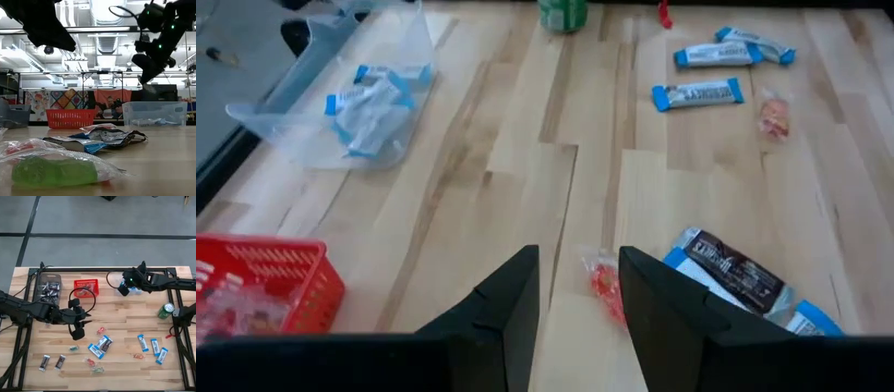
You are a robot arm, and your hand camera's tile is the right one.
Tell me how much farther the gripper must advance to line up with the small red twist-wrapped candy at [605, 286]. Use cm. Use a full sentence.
In the gripper's forward direction, the gap from the tips to the small red twist-wrapped candy at [605, 286] measures 14 cm.

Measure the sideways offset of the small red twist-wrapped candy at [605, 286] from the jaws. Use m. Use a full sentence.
The side-to-side move that centers the gripper on the small red twist-wrapped candy at [605, 286] is 0.03 m right.

